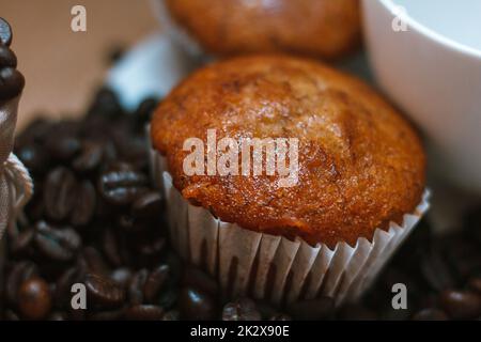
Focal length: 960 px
The cracked muffin crust seen at [330, 148]: how long? Use centimetres. Just the number.
5.9
The roasted coffee bean seen at [60, 193]: how wide? Use centimetres. Just the number.
0.7
longest dimension the roasted coffee bean seen at [60, 193]
Use centimetres. Just the number.
1.2
